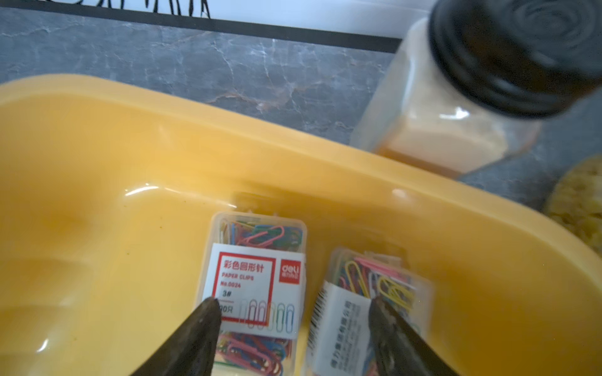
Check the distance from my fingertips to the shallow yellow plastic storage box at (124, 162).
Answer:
110mm
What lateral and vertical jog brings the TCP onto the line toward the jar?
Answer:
46mm to the right, 90mm up
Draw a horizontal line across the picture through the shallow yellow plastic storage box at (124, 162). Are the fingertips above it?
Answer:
no
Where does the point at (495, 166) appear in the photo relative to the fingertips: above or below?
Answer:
above
